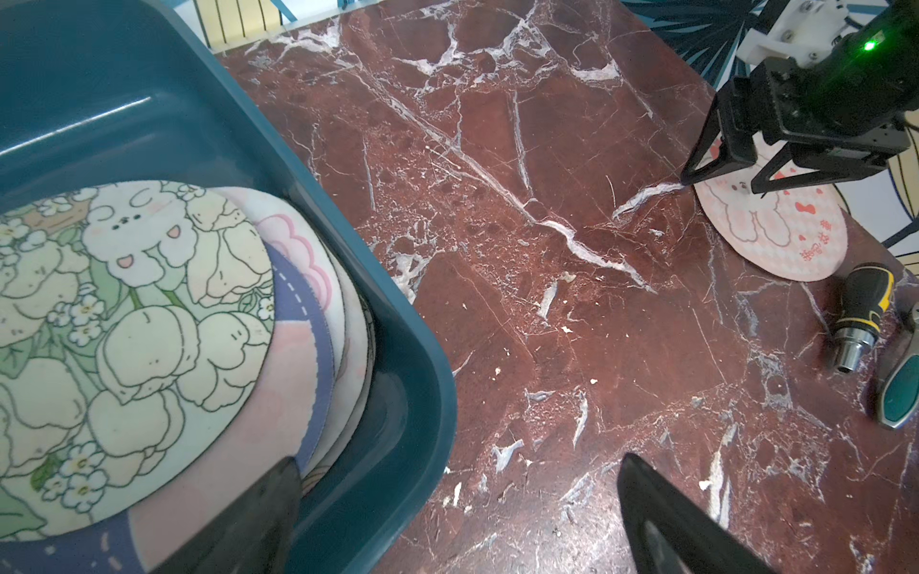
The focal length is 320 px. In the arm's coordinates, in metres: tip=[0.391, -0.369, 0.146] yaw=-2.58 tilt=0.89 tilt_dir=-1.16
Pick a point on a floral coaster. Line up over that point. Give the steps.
Floral coaster: at (139, 280)
Going straight down, the gripper lands at: (436, 455)
Error right in the picture ≈ -0.168 m
Error up in the picture ≈ 0.083 m
Picture right, in the arm's axes = (cos(yaw), sin(yaw)) = (cos(-2.58), sin(-2.58)) = (-0.846, -0.533)
Picture up, in the arm's axes = (-sin(yaw), cos(yaw)) = (0.533, -0.846)
Move = error right * picture right + error up * picture up = -0.168 * (-0.846, -0.533) + 0.083 * (0.533, -0.846) = (0.186, 0.019) m
Target = tip + move = (0.391, -0.369) + (0.186, 0.019) = (0.577, -0.350) m
Distance to move = sqrt(0.186^2 + 0.019^2) = 0.187 m
Lined up already (within 0.02 m)? 0.187 >= 0.02, so no
